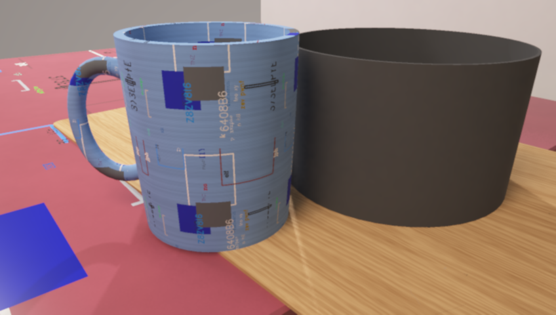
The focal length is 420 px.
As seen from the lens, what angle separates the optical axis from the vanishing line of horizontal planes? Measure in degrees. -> 24
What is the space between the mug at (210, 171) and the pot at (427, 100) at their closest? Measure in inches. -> 0.4
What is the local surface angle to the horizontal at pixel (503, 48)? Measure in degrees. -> 90
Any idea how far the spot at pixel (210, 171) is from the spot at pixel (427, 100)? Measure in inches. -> 4.6
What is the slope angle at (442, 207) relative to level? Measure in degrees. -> 90
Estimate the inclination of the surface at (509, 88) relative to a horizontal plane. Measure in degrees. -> 90
